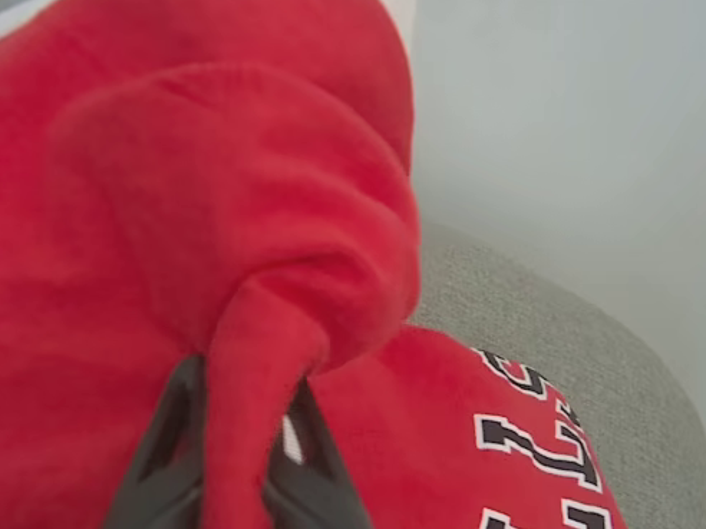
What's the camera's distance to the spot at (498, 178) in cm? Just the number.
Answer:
47.1
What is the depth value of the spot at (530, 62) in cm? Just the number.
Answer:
41.1
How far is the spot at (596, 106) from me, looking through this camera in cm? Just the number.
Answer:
42.2
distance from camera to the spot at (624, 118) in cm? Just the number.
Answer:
42.5
